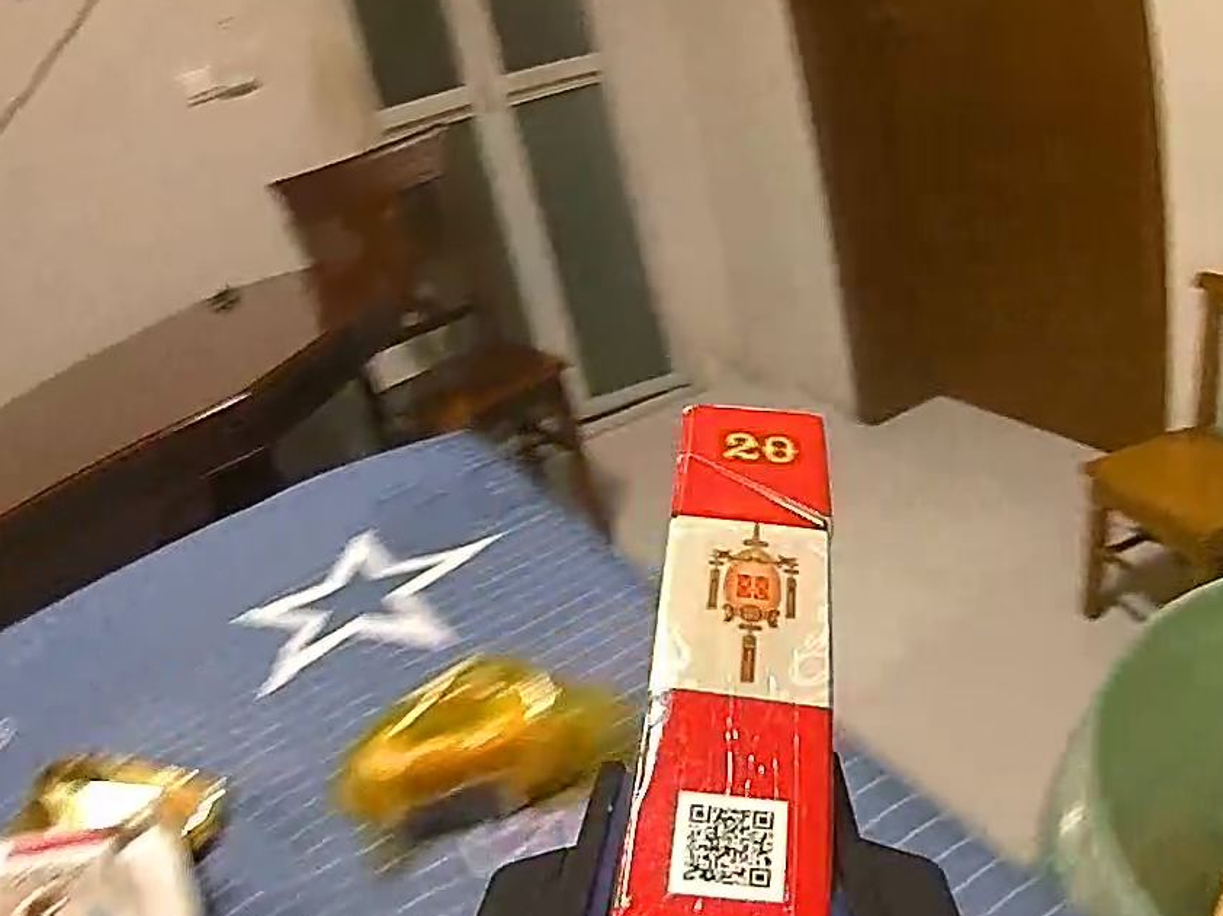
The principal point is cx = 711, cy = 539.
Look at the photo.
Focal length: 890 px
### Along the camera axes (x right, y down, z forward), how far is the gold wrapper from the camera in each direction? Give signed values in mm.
(-86, 64, 301)

